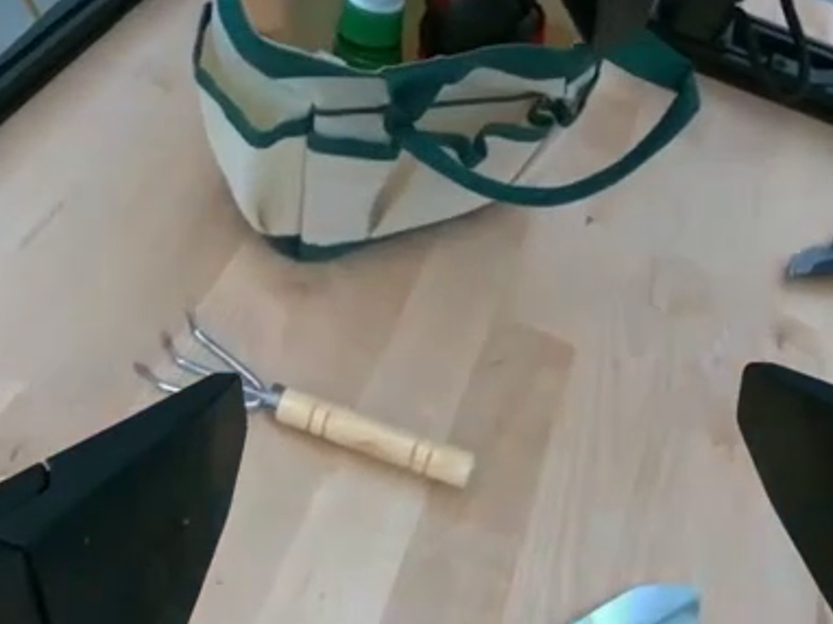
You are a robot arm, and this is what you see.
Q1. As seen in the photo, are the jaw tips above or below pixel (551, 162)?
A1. below

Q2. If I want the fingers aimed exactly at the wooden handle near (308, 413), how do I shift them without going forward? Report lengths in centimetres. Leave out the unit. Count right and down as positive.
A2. (-6.3, 11.8)

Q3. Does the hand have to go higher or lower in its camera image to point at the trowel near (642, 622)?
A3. down

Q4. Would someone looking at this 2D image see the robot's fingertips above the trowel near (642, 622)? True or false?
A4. true

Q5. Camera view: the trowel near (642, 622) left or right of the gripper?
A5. right

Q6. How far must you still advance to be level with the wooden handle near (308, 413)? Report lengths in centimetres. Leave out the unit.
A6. 18.6

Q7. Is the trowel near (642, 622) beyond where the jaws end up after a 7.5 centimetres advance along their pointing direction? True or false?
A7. true

